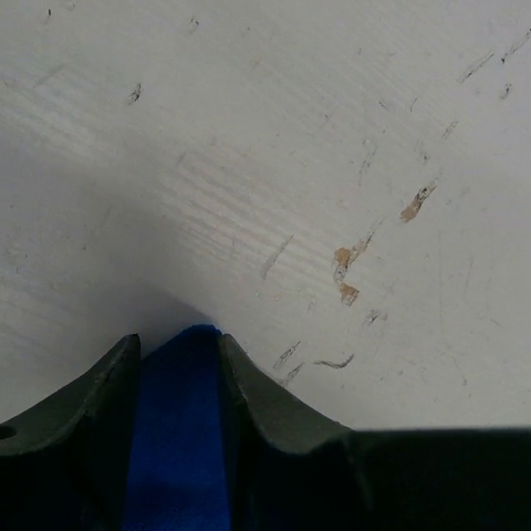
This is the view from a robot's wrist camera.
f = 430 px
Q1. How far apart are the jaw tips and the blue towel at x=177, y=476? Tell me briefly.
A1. The straight-line distance between the gripper tips and the blue towel at x=177, y=476 is 5.8 centimetres.

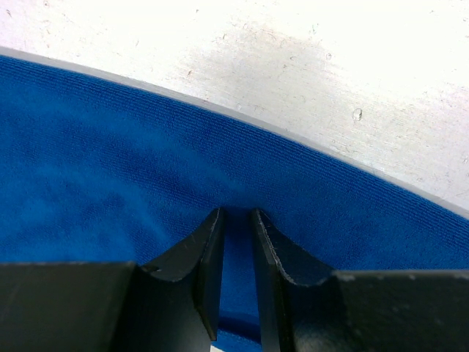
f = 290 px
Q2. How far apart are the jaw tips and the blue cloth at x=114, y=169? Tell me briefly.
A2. The straight-line distance between the gripper tips and the blue cloth at x=114, y=169 is 7.1 centimetres.

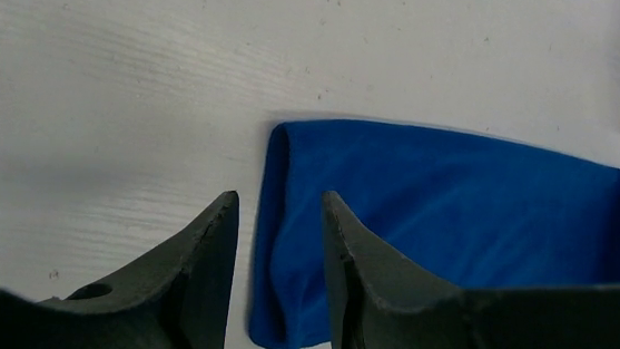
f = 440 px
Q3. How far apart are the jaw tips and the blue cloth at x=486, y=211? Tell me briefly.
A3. The straight-line distance between the gripper tips and the blue cloth at x=486, y=211 is 26.2 centimetres.

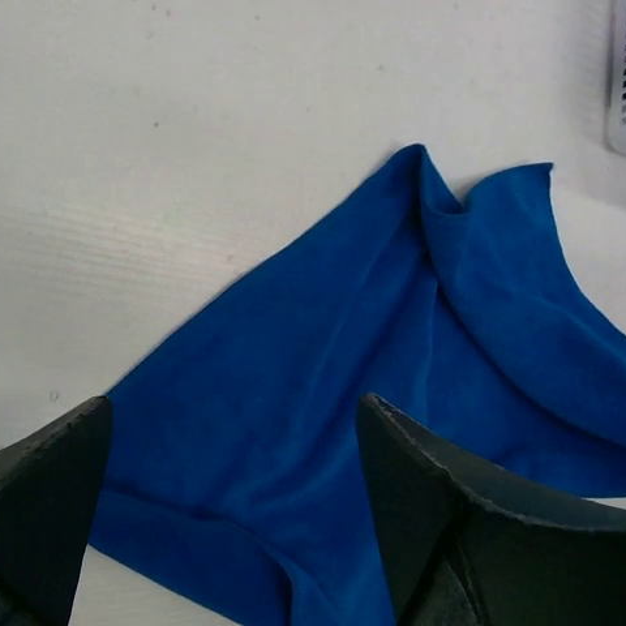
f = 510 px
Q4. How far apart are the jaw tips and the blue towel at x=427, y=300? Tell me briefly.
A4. The straight-line distance between the gripper tips and the blue towel at x=427, y=300 is 22.7 centimetres.

